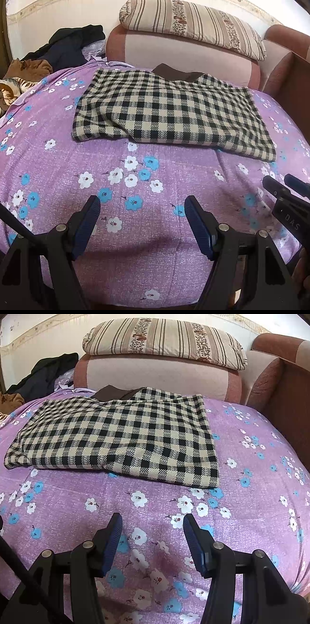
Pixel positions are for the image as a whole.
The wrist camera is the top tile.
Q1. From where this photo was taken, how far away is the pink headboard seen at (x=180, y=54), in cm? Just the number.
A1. 52.6

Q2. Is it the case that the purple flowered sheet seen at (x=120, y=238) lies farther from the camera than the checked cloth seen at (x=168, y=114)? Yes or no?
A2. No

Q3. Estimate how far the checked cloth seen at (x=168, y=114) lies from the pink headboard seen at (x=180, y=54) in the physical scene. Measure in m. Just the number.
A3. 0.475

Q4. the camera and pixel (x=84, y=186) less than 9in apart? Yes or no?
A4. Yes

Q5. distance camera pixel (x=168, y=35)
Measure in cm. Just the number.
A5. 47.2

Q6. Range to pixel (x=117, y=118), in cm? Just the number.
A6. 22.8

